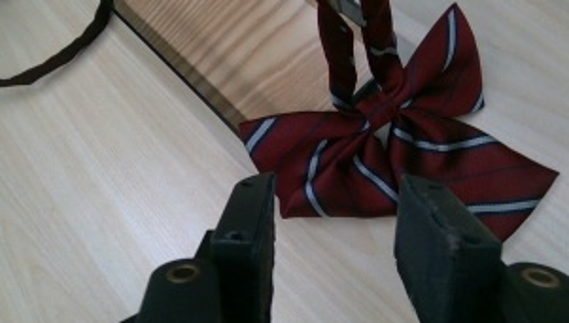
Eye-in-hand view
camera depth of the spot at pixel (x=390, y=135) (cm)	21.3
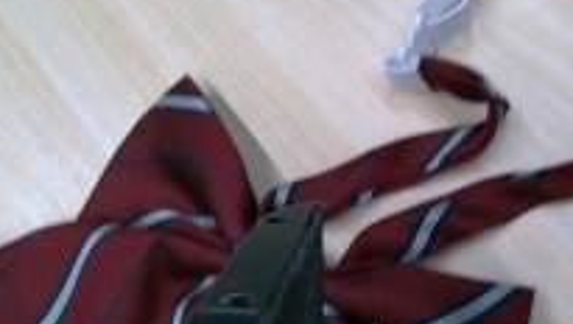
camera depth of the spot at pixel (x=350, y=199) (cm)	17.3
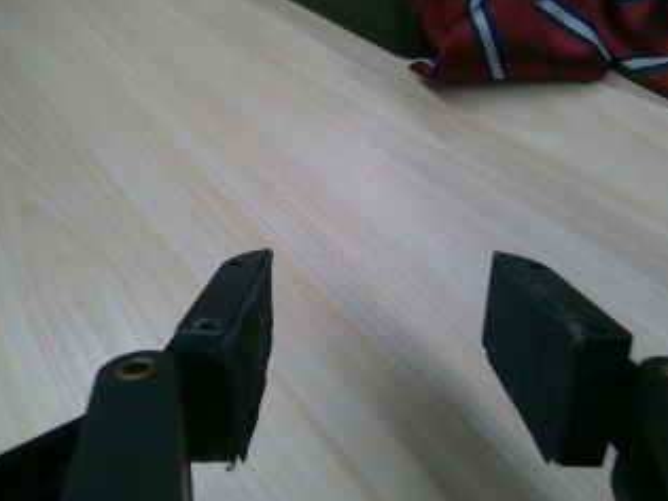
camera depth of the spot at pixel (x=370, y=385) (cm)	14.0
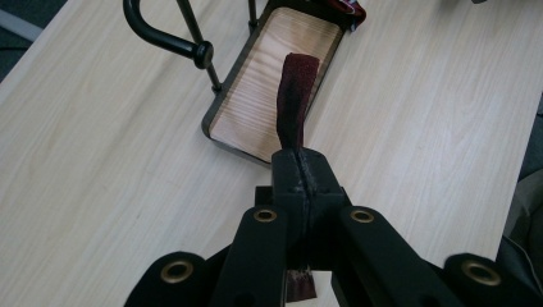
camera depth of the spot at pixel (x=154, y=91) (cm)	34.0
